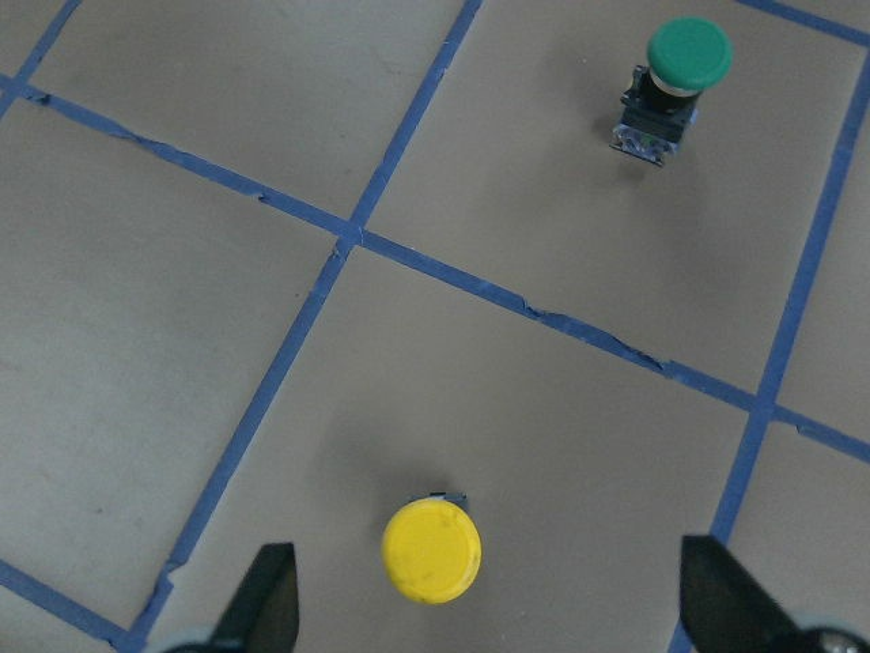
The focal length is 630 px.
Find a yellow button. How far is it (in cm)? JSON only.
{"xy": [430, 550], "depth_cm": 24.1}
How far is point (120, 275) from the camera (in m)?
0.358
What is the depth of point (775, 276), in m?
0.338
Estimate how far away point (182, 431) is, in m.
0.335
